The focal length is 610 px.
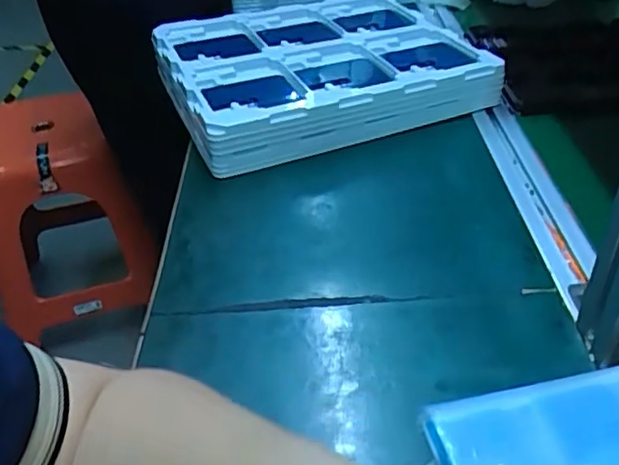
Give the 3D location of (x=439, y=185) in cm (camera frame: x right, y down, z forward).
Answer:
(12.0, -4.3, 56.7)

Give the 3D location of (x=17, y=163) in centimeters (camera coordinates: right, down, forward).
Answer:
(-55.9, -13.1, 116.7)

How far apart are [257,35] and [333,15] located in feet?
0.361

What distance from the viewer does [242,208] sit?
0.544 metres

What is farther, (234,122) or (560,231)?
(234,122)

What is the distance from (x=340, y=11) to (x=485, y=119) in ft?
0.896

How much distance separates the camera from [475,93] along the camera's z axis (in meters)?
0.630

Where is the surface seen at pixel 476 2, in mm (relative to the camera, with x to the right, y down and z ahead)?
(248, -342, 911)

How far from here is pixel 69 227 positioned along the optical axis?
148.8 cm

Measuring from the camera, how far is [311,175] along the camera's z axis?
1.909 feet

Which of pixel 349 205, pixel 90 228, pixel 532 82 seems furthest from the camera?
pixel 90 228

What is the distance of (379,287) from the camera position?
0.455 metres

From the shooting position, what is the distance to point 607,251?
365mm

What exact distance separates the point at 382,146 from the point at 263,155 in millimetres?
120

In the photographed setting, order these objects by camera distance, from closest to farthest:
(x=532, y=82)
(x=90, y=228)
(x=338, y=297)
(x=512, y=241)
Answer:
(x=338, y=297), (x=512, y=241), (x=532, y=82), (x=90, y=228)

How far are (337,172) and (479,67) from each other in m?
0.187

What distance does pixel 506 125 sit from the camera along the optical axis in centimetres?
64.7

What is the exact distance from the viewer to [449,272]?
473mm

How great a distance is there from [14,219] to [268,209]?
0.807m

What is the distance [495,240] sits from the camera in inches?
19.78

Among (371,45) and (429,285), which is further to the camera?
(371,45)

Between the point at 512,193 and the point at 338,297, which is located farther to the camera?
the point at 512,193

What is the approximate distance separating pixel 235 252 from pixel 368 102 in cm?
20.9
